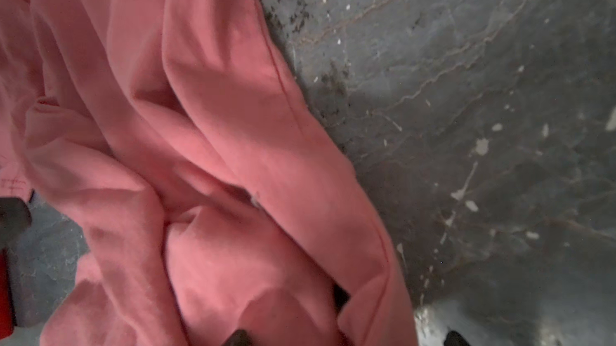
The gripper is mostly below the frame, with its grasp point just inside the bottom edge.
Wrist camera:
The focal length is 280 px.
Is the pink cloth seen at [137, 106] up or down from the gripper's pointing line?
up
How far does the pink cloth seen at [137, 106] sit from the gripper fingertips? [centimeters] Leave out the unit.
13.4
